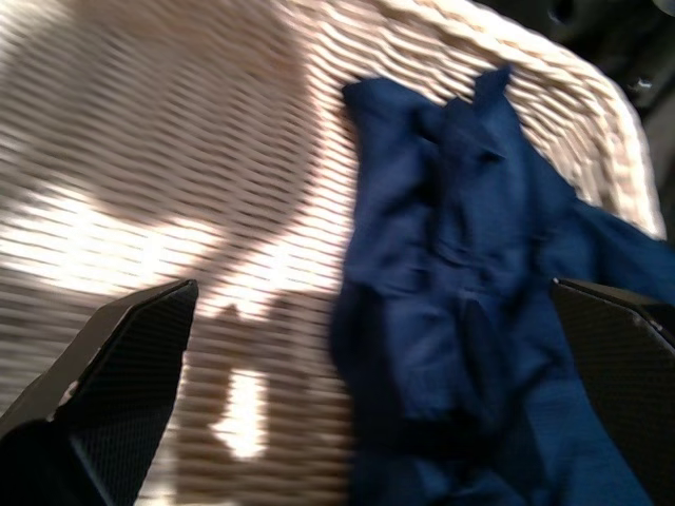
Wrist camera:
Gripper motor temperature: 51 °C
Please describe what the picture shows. The picture shows a crumpled dark blue cloth lying on a light, ribbed surface with patches of bright light, with dark gripper fingers visible at the left and right edges.
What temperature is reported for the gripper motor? The gripper motor temperature is 51 °C.
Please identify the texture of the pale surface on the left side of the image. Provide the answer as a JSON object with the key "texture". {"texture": "ribbed"}
Find the depth of point column 538, row 251. Report lengths in centimetres. 15.0 cm
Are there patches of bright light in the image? Yes, there are.
Tell me how far into the scene the navy garment at column 464, row 274 sits, measured from the camera. Report lengths in centimetres. 14.3 cm
